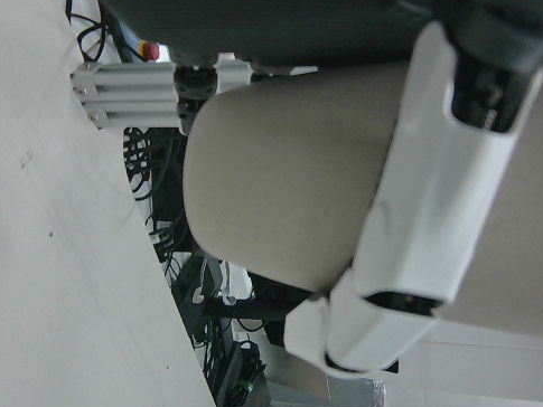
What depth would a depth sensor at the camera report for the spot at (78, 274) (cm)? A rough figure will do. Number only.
58

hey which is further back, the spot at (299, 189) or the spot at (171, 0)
spot at (299, 189)

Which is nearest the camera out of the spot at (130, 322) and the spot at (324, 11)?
spot at (324, 11)

